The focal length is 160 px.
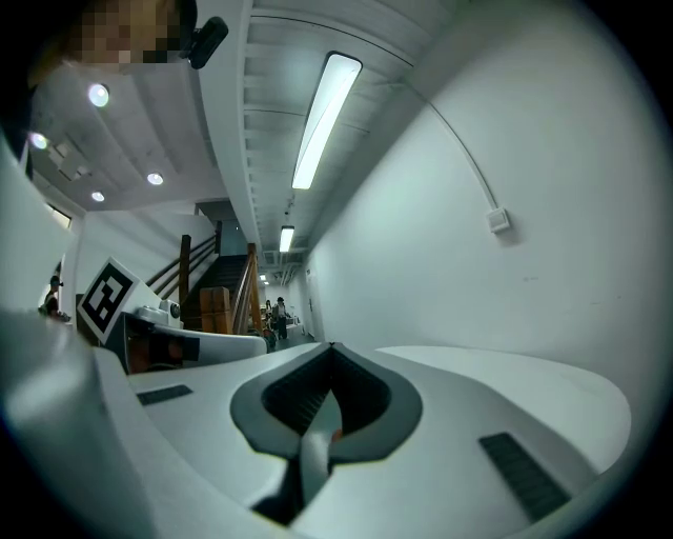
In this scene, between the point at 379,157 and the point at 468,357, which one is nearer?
the point at 468,357

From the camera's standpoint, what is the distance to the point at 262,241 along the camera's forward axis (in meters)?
3.304

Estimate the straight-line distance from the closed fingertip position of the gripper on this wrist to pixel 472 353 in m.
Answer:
0.900

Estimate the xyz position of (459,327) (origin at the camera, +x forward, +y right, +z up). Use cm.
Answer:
(69.2, 65.7, -33.3)

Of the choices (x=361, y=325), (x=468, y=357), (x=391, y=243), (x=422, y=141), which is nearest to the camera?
(x=468, y=357)

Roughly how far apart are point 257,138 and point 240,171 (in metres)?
0.362

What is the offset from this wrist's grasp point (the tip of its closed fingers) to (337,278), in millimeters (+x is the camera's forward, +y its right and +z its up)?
(2100, 26, -128)

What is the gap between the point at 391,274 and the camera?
1.195 metres

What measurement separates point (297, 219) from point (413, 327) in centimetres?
250.0

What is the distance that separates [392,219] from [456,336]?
2.901 ft

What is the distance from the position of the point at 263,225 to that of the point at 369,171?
215.4 cm

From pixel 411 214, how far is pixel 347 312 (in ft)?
4.668

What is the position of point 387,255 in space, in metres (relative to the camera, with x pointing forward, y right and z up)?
(1.229, 0.412, 0.081)

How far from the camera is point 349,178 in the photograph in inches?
66.42

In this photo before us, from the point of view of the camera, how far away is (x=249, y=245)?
290.5cm

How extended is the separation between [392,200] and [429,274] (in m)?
0.608

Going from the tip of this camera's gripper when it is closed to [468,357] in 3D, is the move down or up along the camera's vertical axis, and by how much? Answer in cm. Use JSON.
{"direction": "down", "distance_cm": 37.8}

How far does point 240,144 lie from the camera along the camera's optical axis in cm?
103.5

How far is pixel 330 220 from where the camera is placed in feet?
7.568

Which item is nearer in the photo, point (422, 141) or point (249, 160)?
point (422, 141)

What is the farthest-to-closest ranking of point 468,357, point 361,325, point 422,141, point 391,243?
point 361,325, point 391,243, point 422,141, point 468,357

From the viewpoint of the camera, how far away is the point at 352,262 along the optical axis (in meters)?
1.769

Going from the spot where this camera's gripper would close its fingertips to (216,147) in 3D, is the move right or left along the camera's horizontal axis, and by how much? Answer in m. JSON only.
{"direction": "left", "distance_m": 0.998}

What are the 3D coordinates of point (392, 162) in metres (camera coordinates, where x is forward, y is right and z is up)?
(1.051, 0.434, 0.782)

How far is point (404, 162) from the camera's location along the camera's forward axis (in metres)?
0.953

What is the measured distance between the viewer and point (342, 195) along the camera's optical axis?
189.4 cm

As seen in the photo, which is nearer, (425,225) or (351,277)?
(425,225)
